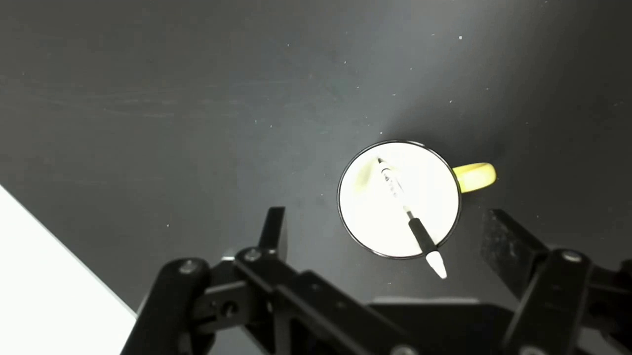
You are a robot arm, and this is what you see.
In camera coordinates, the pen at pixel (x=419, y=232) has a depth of 29 cm.
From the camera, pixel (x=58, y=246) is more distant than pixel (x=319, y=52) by 12 cm.
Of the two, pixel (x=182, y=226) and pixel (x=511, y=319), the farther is pixel (x=182, y=226).
